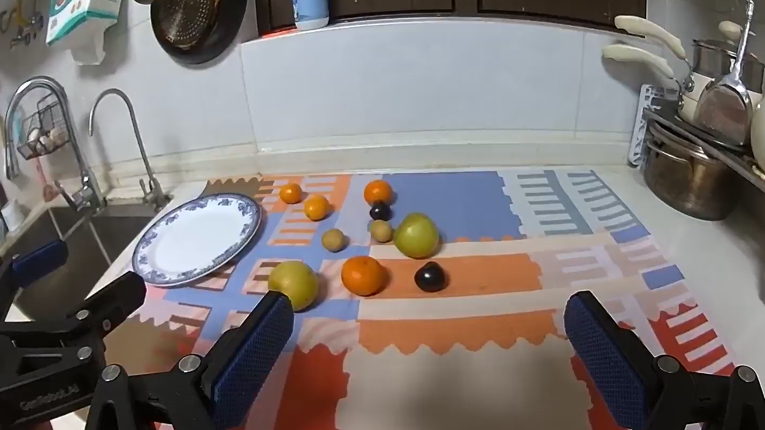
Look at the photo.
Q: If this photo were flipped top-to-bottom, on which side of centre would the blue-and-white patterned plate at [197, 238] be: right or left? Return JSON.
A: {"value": "left"}
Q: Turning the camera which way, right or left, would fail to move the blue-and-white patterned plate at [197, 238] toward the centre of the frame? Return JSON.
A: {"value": "right"}
